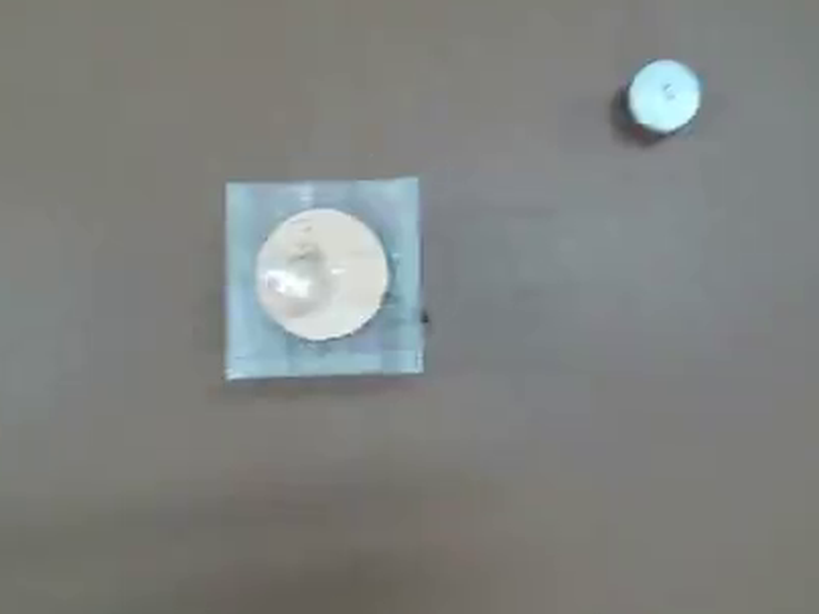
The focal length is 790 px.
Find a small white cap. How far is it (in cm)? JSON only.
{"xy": [665, 86], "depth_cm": 58.9}
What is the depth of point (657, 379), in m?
0.623
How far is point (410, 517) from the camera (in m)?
0.632
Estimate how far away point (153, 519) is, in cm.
64.1
